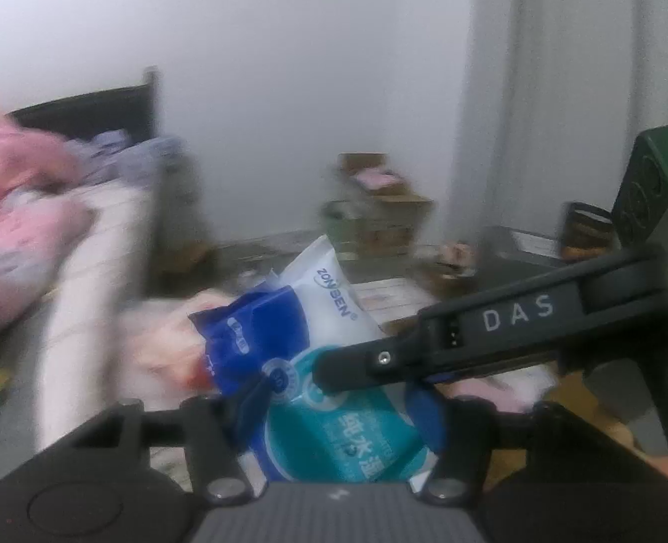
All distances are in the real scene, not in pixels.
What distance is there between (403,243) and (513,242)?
71.4 centimetres

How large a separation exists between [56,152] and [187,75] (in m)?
0.741

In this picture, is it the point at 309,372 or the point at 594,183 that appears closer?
the point at 309,372

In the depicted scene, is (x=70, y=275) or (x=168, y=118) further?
(x=168, y=118)

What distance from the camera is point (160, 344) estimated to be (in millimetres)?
470

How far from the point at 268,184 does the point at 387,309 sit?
140.6cm

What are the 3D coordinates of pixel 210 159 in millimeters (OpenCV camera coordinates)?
(-621, -573, 1750)

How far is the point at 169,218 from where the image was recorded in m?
1.812

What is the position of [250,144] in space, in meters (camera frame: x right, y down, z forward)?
(-0.420, -0.648, 1.786)

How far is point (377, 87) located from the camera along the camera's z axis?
1.833 metres

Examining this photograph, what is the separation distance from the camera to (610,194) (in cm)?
110.9

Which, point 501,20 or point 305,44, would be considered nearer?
point 501,20

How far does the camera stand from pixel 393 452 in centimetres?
14.5

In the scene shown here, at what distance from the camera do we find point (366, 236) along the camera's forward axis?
1855 mm

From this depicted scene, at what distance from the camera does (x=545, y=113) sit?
4.286ft

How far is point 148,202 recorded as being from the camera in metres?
1.124

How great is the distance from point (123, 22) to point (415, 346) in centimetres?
199.4

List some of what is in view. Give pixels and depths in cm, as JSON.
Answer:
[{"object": "plain white wall", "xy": [309, 76], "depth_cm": 170.5}]
